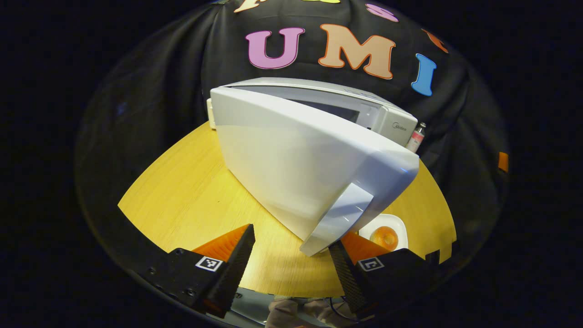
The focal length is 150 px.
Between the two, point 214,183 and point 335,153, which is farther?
point 214,183

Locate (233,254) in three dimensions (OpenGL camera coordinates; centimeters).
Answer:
(-4.2, -7.2, -8.0)

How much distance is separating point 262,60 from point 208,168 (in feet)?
2.067

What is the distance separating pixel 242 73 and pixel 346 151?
2.650 feet

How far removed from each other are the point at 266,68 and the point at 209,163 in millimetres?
584

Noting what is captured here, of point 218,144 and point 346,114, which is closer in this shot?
point 346,114

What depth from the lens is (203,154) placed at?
425 mm

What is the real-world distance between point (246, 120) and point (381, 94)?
0.667 m

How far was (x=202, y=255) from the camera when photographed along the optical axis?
6.5 cm

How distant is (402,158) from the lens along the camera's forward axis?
0.228ft

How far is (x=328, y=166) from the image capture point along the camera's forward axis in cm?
10.8

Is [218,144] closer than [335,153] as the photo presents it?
No

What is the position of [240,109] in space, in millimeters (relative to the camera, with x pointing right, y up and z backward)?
(-65, 82, -161)

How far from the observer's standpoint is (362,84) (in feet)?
1.636

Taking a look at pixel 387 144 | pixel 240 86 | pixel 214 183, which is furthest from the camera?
pixel 214 183

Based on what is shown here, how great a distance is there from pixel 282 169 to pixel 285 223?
14.6 cm

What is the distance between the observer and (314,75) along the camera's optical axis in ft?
1.752

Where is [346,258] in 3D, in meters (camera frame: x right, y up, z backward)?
(0.039, -0.074, -0.079)

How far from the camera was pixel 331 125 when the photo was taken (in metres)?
0.093

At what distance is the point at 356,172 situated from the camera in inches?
3.60

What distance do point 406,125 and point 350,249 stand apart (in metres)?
0.252

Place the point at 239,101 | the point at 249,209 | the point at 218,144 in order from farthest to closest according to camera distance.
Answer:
the point at 218,144 > the point at 249,209 > the point at 239,101

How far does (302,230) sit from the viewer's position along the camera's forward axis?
0.208 meters
